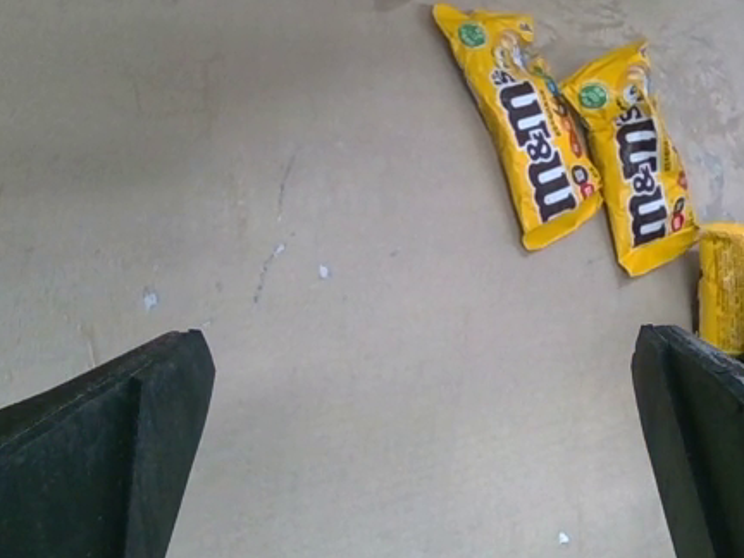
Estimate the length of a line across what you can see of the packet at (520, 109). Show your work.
Physical size ~ 12.3 cm
Edges: (482, 12), (569, 231)
Size in the image = sqrt((569 - 482)**2 + (231 - 12)**2) = 236 px
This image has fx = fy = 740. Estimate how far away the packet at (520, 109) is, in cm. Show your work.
Depth = focal length * physical size / size in the image = 740 * 12.3 / 236 = 38.6 cm
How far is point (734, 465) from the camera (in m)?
0.10
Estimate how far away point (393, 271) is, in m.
0.33
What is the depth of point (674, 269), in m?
0.43
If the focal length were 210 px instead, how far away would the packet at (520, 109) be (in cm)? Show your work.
Depth = focal length * physical size / size in the image = 210 * 12.3 / 236 = 10.9 cm
